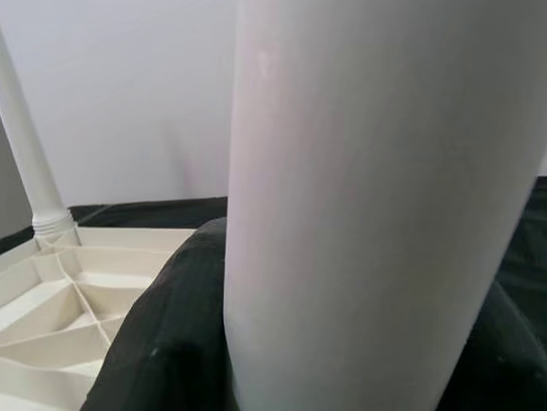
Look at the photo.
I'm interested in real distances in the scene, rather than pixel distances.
Prompt: How much is the distance from the point at (284, 374) to the point at (399, 195)? No need to be exact.
Response: ~28 mm

Prompt: Which one is closer to the lens, the point at (399, 195) or the point at (5, 44), in this image?
Response: The point at (399, 195), it seems.

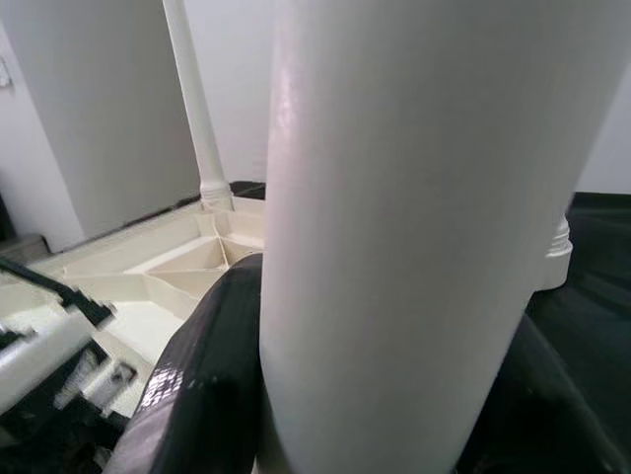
Prompt: How much is the distance from the point at (172, 373) to the point at (70, 457)? No need to be exact.
Response: ~141 mm

Prompt: Which one is closer to the lens, the point at (70, 457) or the point at (172, 373), in this image?
Response: The point at (172, 373), it seems.

